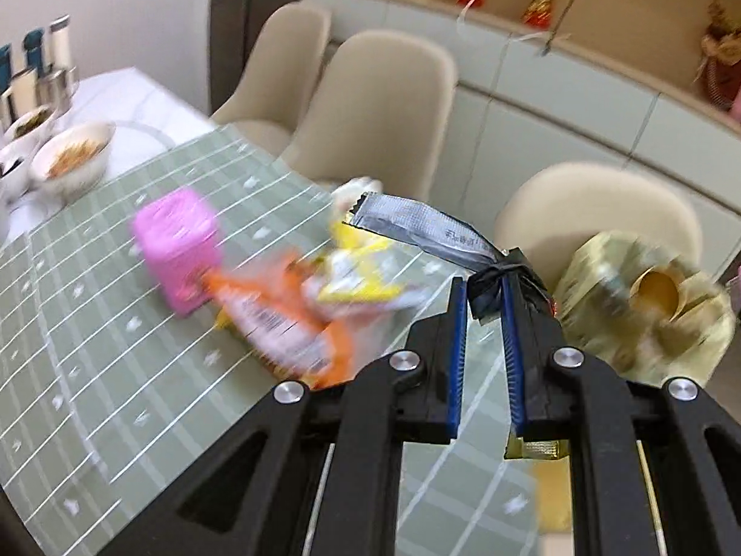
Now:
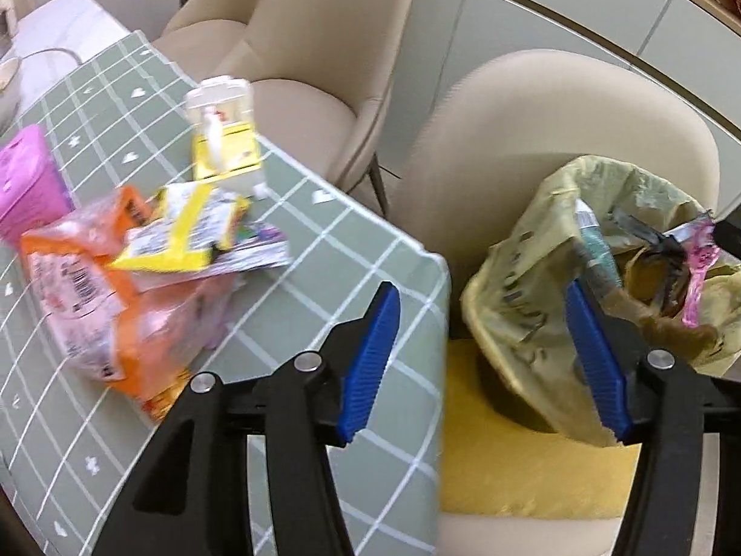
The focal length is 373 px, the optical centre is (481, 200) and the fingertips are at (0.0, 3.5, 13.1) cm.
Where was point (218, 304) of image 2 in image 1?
[381, 329]
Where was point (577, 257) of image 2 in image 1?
[607, 292]
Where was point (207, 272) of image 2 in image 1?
[383, 306]
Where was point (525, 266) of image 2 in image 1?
[572, 303]
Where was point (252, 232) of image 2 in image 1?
[403, 284]
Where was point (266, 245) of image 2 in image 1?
[416, 292]
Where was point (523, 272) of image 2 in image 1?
[571, 307]
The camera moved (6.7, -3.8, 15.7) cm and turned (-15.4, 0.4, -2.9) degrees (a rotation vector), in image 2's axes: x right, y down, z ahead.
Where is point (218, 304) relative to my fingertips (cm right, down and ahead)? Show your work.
Same point in image 1: (381, 329)
Lens distortion: too large to triangulate
Depth ≈ 17.7 cm
Right of the camera ≈ -15.8 cm
Down from the camera ≈ 6.3 cm
From the fingertips = (right, down, depth) - fingertips = (-15.8, 6.3, 17.7) - (0.0, 3.5, 13.1) = (-15.8, 2.8, 4.6) cm
Would closing now pinch that exact spot? no
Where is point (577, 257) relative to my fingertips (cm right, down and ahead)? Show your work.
Same point in image 1: (607, 292)
Lens distortion: too large to triangulate
Depth ≈ 24.6 cm
Right of the camera ≈ 6.6 cm
Down from the camera ≈ 3.9 cm
From the fingertips = (right, down, depth) - fingertips = (6.6, 3.9, 24.6) - (0.0, 3.5, 13.1) = (6.6, 0.4, 11.5) cm
Would closing now pinch that exact spot? no
